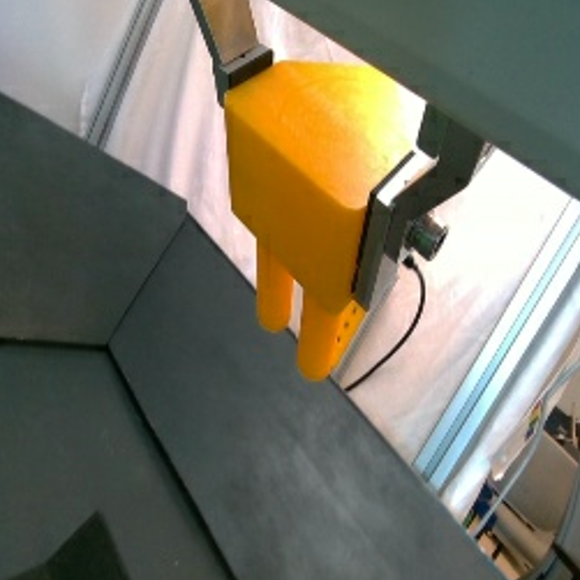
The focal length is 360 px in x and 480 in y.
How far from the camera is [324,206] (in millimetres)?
127

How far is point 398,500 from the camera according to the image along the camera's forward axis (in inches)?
15.68

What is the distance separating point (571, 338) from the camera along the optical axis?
424mm

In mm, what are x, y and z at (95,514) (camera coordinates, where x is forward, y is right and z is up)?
(271, -149, -129)

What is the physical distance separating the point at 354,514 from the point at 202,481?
0.167m

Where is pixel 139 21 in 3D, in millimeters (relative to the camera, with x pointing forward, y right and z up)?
(865, -366, 490)

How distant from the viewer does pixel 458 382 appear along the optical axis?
491mm

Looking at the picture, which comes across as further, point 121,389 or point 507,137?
point 121,389

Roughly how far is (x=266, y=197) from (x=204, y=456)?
32.3cm

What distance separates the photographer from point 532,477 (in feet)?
8.392

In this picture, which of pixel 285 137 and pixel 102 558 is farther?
pixel 102 558

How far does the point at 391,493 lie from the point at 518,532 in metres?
2.616

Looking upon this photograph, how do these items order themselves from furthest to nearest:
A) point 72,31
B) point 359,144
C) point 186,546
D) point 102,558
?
1. point 72,31
2. point 186,546
3. point 102,558
4. point 359,144

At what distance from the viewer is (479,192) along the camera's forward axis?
52.0 cm

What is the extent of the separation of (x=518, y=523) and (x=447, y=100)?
301.1 cm

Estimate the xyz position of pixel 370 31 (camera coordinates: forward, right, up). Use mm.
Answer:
(84, 19, 45)

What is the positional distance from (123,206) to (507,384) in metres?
0.538

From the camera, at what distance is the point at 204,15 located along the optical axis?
126mm

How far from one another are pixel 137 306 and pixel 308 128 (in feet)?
1.463

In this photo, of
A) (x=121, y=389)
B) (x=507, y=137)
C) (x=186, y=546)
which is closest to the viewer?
(x=507, y=137)

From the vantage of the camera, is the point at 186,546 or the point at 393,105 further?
the point at 186,546

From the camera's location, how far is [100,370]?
0.449 metres

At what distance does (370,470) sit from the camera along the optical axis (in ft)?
1.359
